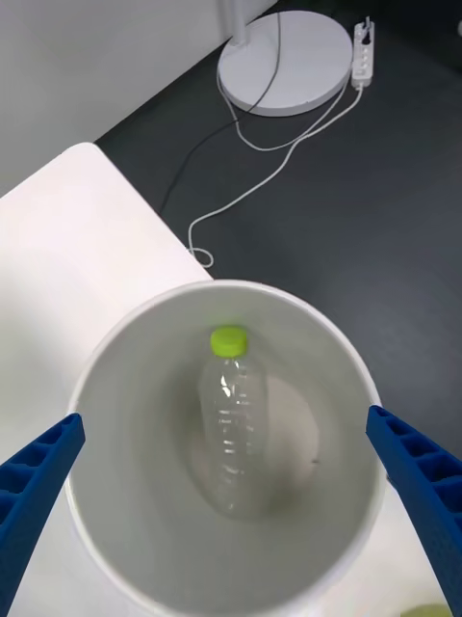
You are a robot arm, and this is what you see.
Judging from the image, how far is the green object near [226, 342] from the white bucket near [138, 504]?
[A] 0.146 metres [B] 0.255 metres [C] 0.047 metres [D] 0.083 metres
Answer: [A] 0.146 metres
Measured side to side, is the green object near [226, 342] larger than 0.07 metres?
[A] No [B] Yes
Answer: [A] No
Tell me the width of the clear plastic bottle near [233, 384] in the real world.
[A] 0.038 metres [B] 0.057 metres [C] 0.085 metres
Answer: [B] 0.057 metres
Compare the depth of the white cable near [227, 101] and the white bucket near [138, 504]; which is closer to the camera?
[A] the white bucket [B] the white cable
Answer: [A] the white bucket
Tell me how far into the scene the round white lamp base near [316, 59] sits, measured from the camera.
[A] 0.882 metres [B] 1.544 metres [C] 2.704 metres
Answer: [B] 1.544 metres
